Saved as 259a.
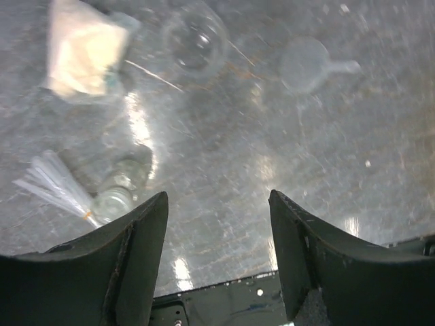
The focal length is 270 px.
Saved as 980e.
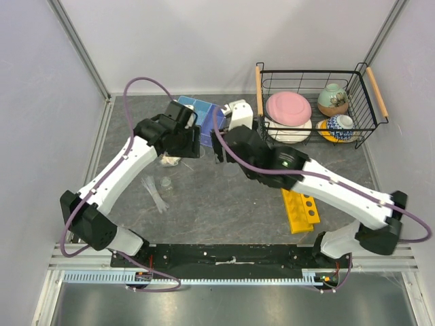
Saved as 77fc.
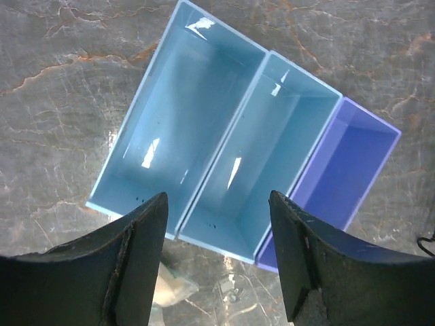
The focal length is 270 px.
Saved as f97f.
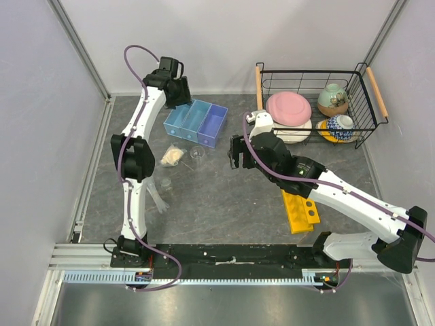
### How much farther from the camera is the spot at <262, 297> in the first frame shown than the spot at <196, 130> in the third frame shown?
6.0 inches

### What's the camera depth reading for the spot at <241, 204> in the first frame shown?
Roughly 14.6 inches

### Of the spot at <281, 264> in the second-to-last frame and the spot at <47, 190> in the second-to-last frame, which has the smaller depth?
The spot at <281, 264> in the second-to-last frame

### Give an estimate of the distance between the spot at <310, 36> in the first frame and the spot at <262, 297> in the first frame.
Roughly 15.2 inches

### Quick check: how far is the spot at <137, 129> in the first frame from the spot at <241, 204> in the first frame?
Roughly 6.6 inches

